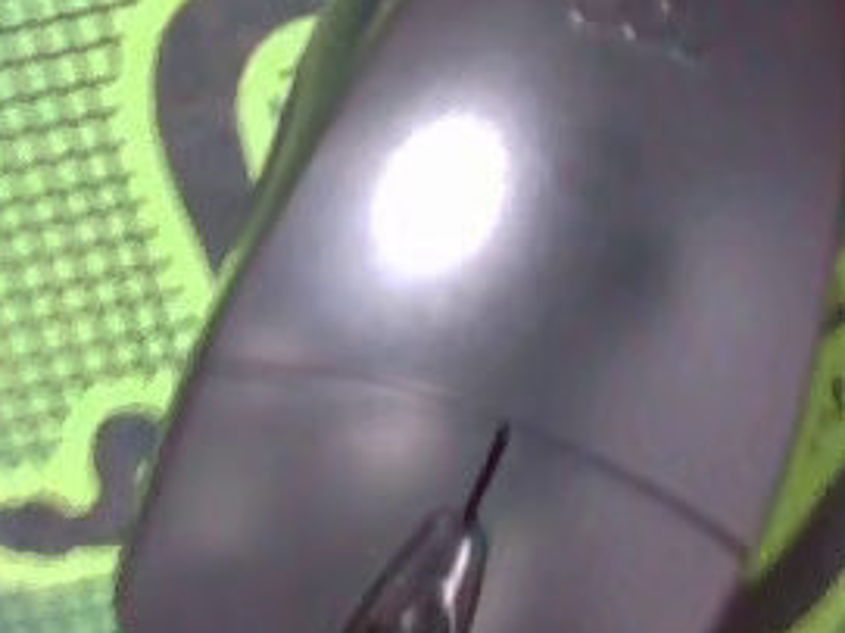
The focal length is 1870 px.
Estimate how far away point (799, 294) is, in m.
0.171
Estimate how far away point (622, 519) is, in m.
0.175
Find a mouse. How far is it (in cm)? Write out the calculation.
Pixel: (491, 400)
Endpoints: (259, 182), (804, 388)
Apparent span = √((804 − 259)² + (388 − 182)²) = 583 px
Actual span ≈ 5.4 cm
Distance = focal length × actual span / apparent span = 1870 × 5.4 / 583 = 17.3 cm
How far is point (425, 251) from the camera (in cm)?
17.0
